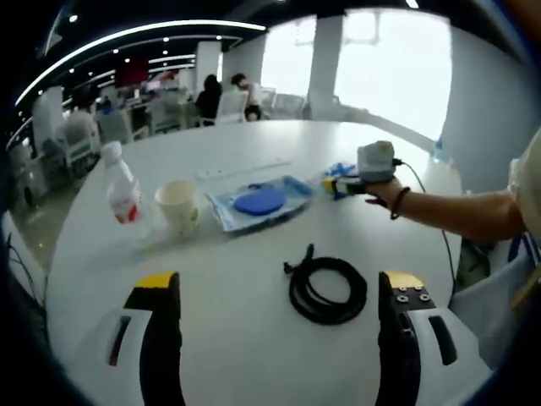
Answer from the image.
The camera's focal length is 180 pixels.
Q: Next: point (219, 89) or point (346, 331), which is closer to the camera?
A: Should be point (346, 331).
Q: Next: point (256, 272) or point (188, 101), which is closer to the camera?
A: Should be point (256, 272).
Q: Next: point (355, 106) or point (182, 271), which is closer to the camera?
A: Should be point (182, 271).
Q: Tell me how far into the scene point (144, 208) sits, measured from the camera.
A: It's about 21.4 cm away.
